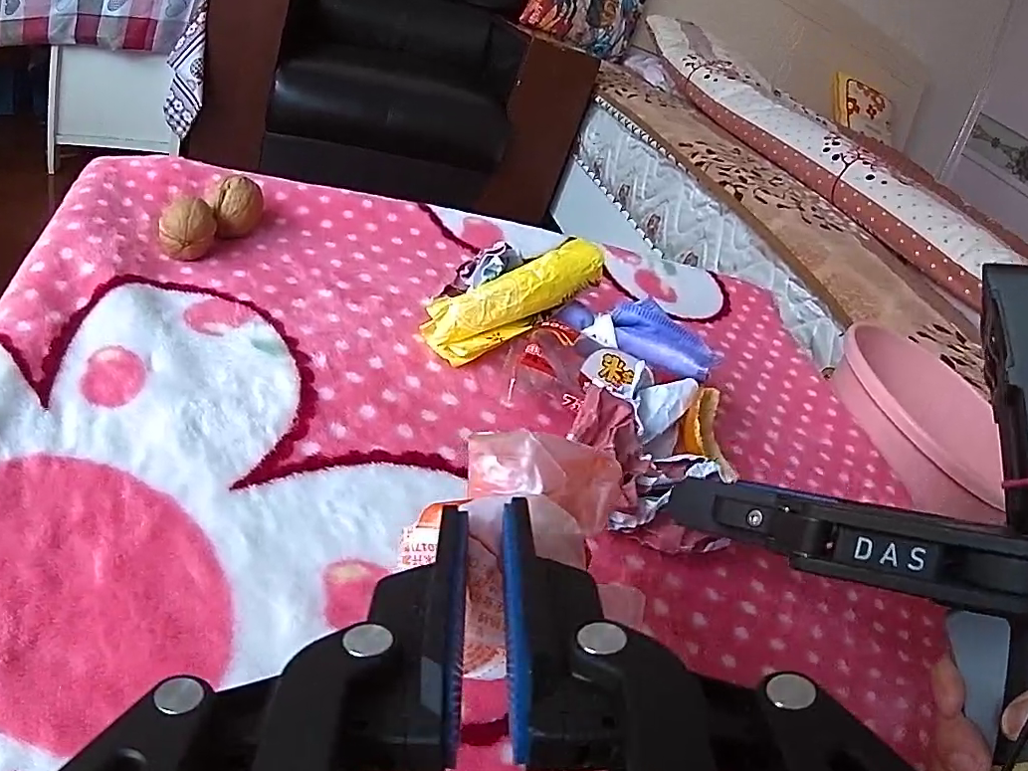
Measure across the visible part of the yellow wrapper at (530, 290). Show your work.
Physical span ≈ 9.6 cm
Edges: (426, 342), (601, 255)
Span in the image = √((601 − 426)² + (342 − 255)²) = 195 px
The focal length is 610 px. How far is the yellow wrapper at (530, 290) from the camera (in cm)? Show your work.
Distance from the camera = focal length × physical span / span in the image = 610 × 9.6 / 195 = 30.0 cm
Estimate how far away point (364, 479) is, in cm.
22.1
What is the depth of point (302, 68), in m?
1.22
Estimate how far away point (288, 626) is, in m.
0.16
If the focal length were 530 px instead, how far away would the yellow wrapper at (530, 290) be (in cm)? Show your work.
Distance from the camera = focal length × physical span / span in the image = 530 × 9.6 / 195 = 26.1 cm
